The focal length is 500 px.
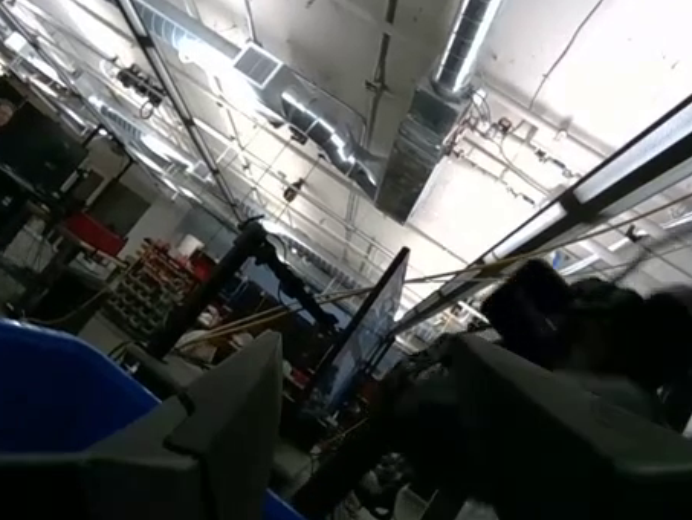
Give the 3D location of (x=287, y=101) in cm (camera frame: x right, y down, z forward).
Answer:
(-33.9, -91.6, 286.7)

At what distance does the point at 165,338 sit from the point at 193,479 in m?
1.092

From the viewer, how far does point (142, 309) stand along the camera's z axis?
176.92 inches

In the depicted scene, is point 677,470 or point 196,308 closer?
point 677,470

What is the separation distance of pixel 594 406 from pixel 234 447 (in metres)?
0.052

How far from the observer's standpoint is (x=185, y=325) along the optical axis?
1073 mm

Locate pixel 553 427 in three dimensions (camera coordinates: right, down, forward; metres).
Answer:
(0.029, 0.023, 0.069)

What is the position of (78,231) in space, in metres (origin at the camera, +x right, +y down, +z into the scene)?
(-2.384, -0.252, 4.297)

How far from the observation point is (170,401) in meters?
0.072

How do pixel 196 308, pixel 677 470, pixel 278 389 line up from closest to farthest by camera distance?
1. pixel 677 470
2. pixel 278 389
3. pixel 196 308

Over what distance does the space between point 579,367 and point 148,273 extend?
4.671 meters

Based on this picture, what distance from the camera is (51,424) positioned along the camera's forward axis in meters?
0.565

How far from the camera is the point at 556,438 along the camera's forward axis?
68mm

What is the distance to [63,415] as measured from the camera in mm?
559

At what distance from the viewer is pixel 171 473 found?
0.159ft

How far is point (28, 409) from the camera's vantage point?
53.3 centimetres

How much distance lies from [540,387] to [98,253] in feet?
15.721

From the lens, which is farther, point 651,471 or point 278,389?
point 278,389

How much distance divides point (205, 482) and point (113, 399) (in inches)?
22.60

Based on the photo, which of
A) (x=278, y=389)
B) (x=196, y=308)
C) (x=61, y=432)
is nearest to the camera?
(x=278, y=389)

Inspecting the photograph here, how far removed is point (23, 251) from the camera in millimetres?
4177

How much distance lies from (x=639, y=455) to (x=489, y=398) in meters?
0.031

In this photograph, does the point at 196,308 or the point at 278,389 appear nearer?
the point at 278,389
